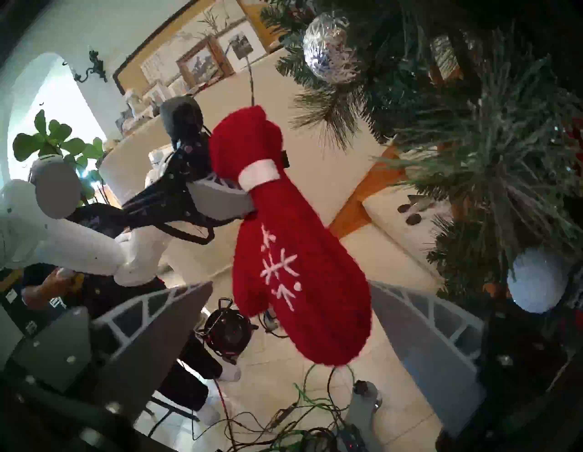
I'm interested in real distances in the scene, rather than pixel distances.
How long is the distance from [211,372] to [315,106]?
154.3 centimetres

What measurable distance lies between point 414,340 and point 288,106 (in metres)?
1.492

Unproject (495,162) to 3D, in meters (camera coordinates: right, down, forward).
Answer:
(0.114, -0.034, 0.102)

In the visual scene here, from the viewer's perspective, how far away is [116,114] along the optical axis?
1.690m

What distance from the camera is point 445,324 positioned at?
0.066 m

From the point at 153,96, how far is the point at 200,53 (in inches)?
20.20

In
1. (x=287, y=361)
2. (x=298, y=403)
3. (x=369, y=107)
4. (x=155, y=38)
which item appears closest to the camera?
(x=369, y=107)

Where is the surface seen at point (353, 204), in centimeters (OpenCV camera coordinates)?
(49.4, -14.5, 165.1)

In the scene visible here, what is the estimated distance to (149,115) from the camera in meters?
1.385

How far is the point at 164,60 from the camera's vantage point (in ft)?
4.745

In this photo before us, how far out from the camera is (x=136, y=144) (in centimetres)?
123.5

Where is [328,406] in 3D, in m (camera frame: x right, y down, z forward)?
(0.166, 0.744, 0.806)

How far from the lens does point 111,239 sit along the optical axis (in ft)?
1.501

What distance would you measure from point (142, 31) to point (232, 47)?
0.841 meters

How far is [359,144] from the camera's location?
1.485m

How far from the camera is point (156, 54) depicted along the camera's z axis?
56.53 inches

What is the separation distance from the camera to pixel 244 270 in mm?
113

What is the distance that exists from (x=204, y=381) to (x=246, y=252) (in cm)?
168.7

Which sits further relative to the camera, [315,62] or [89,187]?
[89,187]

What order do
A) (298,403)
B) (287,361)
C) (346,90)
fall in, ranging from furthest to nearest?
(287,361)
(298,403)
(346,90)

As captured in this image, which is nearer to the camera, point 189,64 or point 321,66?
point 321,66

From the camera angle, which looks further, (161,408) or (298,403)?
(161,408)

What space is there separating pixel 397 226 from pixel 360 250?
1.128 feet
